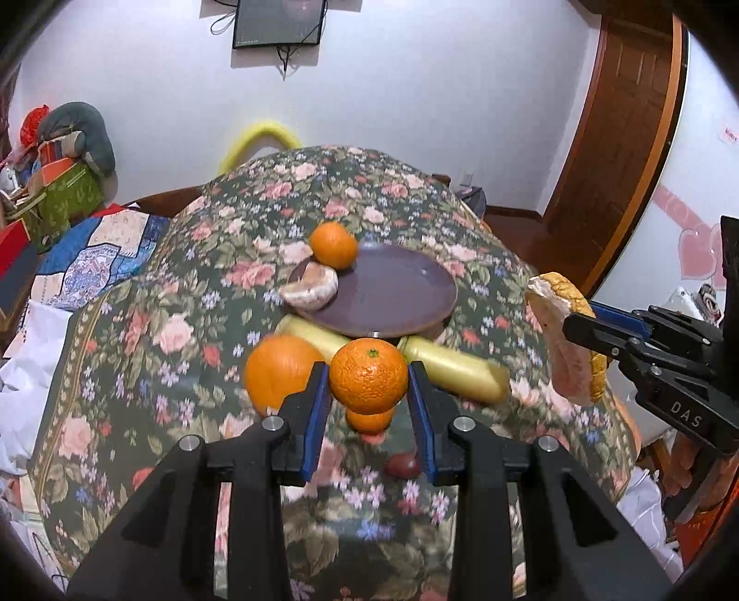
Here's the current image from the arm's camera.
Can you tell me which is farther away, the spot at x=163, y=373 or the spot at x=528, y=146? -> The spot at x=528, y=146
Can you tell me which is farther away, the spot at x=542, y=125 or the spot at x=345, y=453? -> The spot at x=542, y=125
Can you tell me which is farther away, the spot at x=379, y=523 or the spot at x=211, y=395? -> The spot at x=211, y=395
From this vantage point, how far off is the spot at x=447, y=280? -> 333 mm
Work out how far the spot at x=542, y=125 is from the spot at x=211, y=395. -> 2300 mm
